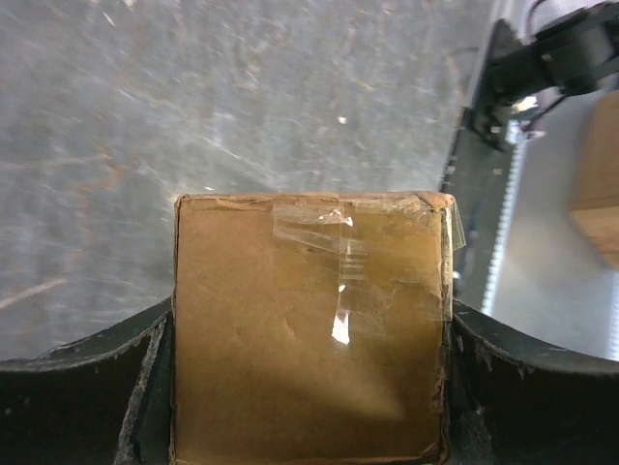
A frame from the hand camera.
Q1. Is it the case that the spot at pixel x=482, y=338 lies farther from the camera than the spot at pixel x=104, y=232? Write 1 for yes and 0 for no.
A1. 0

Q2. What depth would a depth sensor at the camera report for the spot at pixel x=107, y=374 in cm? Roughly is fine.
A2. I'd say 7 cm.

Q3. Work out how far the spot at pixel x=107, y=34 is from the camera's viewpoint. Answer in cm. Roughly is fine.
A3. Roughly 27 cm from the viewpoint.

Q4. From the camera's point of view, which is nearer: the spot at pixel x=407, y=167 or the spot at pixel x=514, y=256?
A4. Pretty sure it's the spot at pixel x=407, y=167.

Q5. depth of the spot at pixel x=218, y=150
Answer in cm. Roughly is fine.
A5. Around 31 cm.

